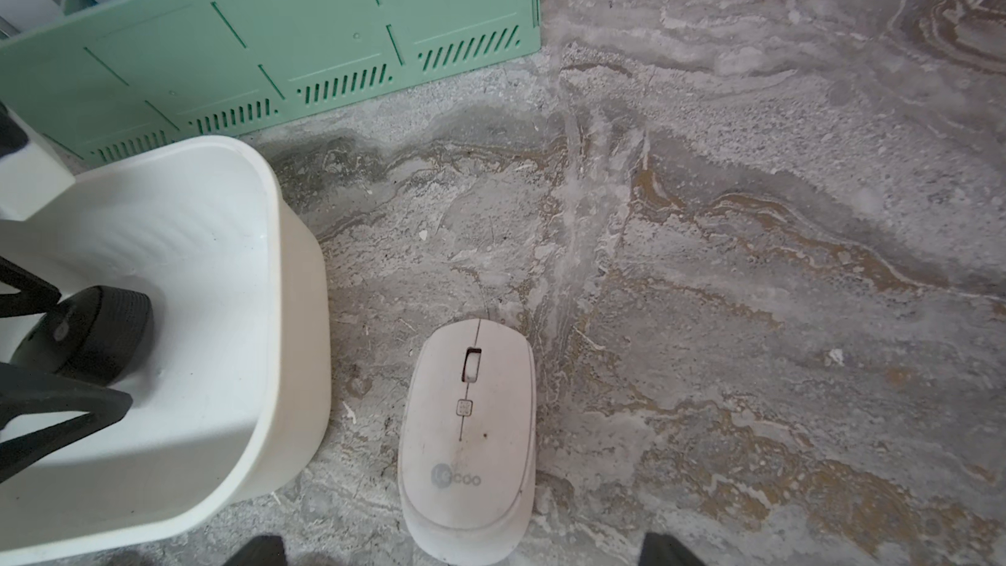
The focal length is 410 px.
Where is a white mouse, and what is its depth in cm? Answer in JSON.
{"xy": [467, 435], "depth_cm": 17.3}
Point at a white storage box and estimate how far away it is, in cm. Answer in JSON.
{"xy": [176, 224], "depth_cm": 24.5}
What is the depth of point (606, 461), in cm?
18.6
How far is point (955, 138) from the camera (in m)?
0.19
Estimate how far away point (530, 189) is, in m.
0.23
